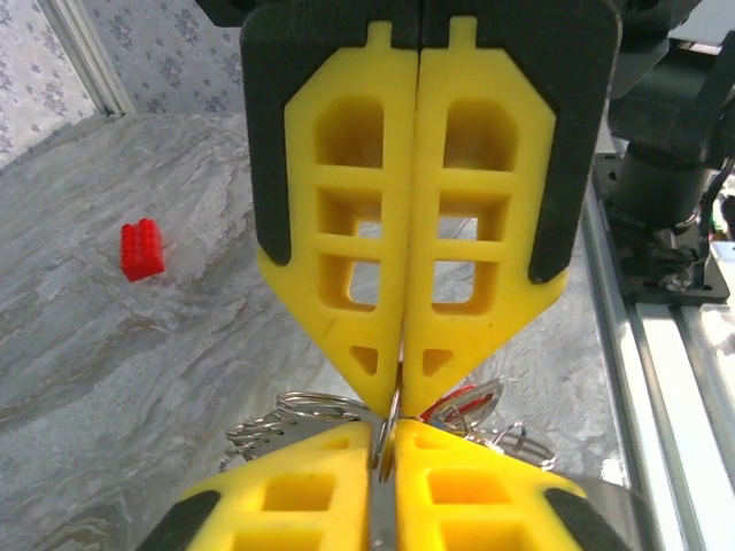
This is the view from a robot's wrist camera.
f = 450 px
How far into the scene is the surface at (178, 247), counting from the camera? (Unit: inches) 17.1 inches
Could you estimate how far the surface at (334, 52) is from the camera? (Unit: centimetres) 6.5 centimetres
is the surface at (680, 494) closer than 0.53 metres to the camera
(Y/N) Y
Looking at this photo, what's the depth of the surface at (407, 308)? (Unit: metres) 0.077 metres
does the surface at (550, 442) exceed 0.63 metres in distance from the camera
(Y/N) N
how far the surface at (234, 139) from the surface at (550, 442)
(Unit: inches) 20.2 inches
